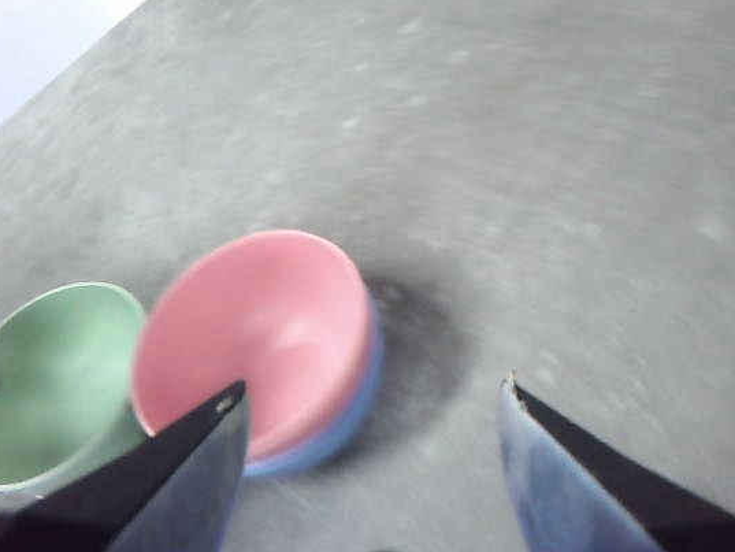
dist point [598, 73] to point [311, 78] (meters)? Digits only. 0.28
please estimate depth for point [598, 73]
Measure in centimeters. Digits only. 53
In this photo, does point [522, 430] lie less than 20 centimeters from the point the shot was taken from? Yes
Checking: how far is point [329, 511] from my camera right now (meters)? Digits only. 0.38
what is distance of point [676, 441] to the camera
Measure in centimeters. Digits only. 35
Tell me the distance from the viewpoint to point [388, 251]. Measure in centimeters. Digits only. 49
